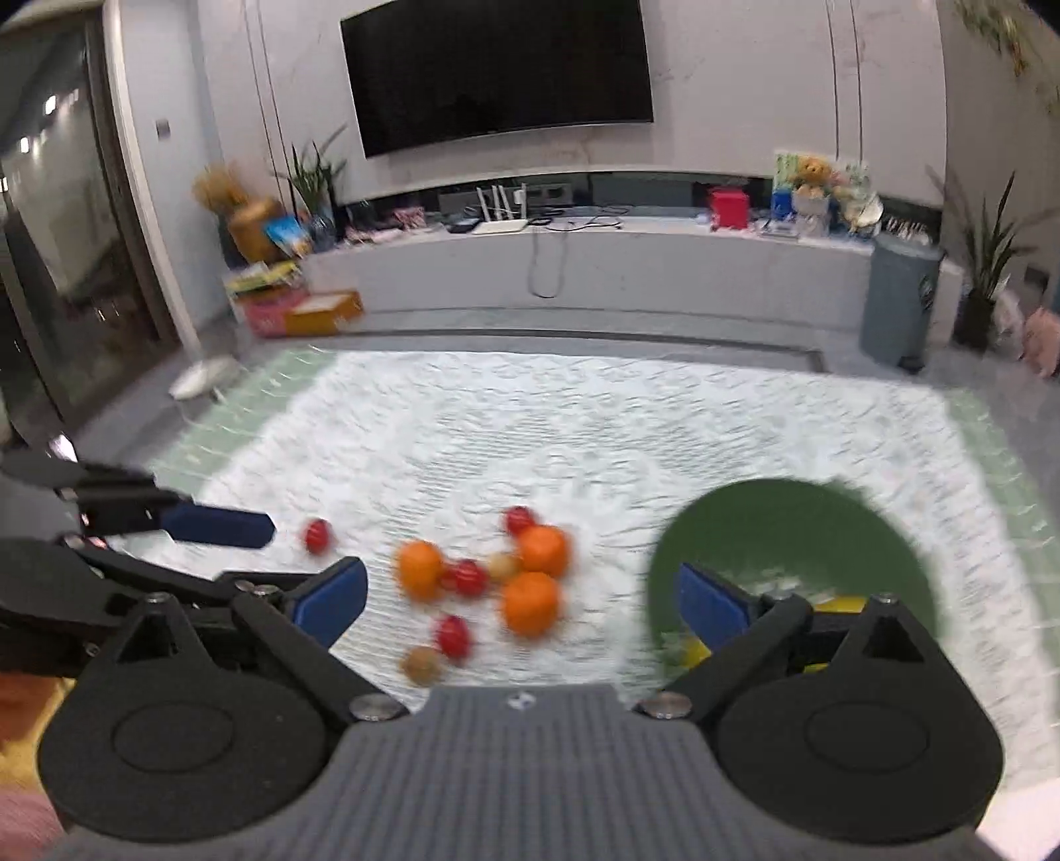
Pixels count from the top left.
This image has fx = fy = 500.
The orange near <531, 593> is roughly 4.0 cm across.
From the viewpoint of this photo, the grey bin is 112.5 cm away.
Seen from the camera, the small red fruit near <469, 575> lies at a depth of 36.7 cm.
